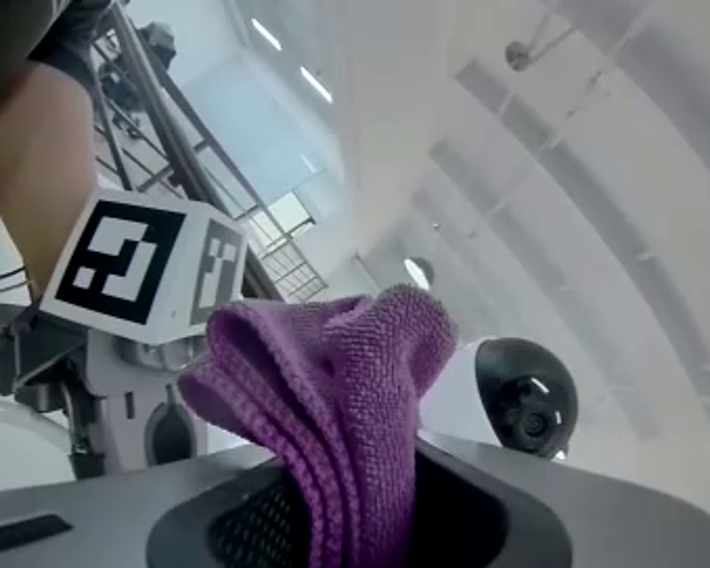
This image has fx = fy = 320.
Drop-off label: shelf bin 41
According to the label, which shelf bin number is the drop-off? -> Bin 41
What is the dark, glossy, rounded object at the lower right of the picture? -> It is a dome-shaped camera in a white housing.
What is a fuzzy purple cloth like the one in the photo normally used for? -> Wiping and cleaning surfaces
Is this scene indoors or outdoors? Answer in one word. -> Indoors
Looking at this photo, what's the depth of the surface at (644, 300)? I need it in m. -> 2.68m
